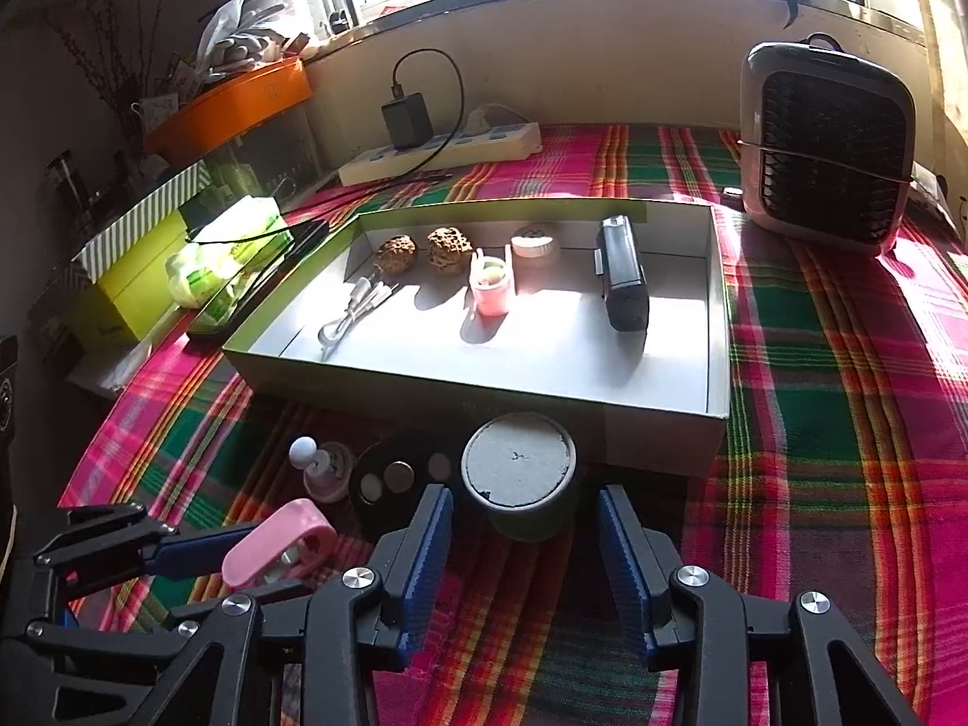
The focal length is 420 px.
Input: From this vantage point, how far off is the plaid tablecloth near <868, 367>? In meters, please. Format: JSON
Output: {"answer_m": 0.152}
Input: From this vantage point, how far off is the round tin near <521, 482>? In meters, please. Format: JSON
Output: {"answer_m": 0.118}
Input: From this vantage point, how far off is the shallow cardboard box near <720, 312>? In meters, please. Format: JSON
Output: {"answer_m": 0.148}
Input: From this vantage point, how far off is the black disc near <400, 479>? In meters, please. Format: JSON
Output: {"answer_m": 0.133}
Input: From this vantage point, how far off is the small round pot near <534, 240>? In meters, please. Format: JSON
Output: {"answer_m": 0.227}
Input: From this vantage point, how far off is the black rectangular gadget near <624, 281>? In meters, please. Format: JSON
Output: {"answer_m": 0.176}
